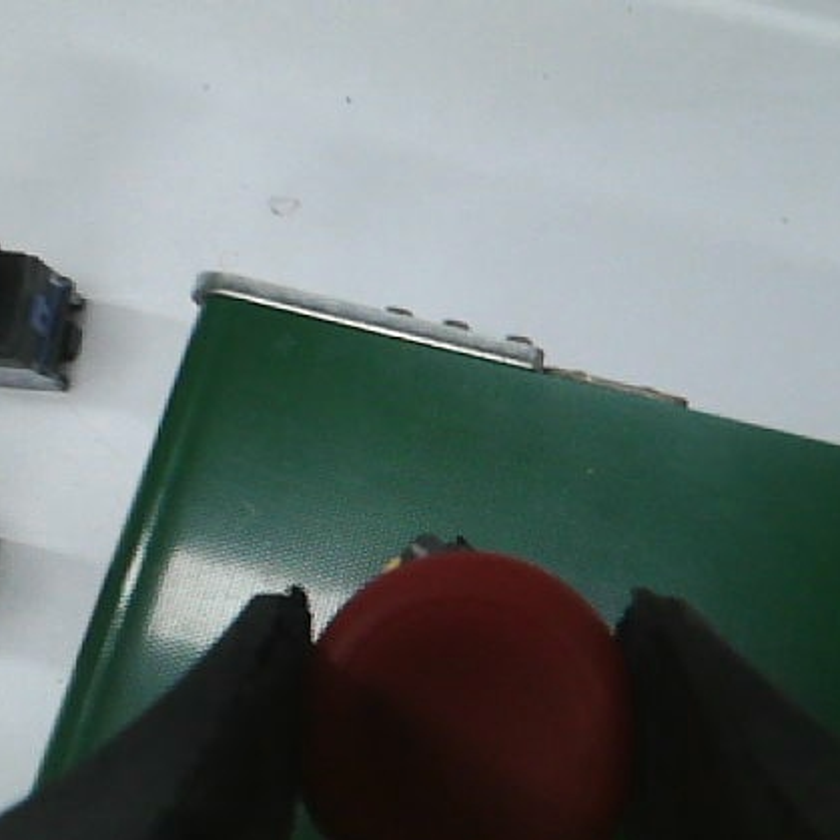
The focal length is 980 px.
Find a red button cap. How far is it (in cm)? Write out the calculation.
Location: (468, 726)
Edges: (305, 733), (628, 733)
Size in pixels = 628 − 305 = 323 px
Physical size ≈ 3.6 cm
Depth = focal length × physical size / size in pixels = 980 × 3.6 / 323 = 10.9 cm
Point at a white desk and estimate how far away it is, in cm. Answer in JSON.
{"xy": [624, 181], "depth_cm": 31.9}
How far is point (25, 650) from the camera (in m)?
0.261
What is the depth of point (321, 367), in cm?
22.6
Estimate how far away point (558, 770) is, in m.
0.107
